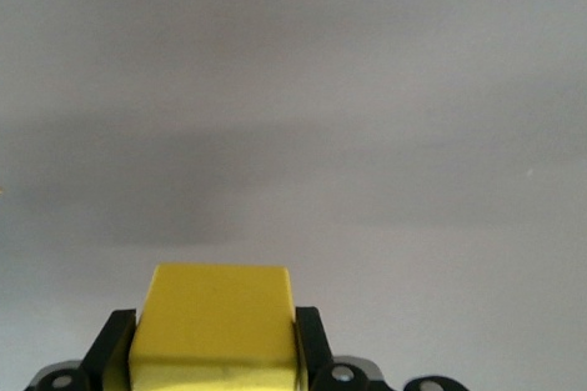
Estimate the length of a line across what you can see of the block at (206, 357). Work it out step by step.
True size ≈ 4.6 cm
Edges: (129, 357), (296, 357)
Size in the image = 296 - 129 = 167 px
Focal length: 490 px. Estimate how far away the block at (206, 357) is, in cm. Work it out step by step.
Depth = focal length × true size / size in the image = 490 × 4.6 / 167 = 13.5 cm
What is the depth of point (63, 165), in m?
0.278
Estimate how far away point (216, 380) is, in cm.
13.3
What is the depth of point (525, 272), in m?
0.295
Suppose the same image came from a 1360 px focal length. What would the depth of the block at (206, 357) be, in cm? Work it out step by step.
Depth = focal length × true size / size in the image = 1360 × 4.6 / 167 = 37.5 cm
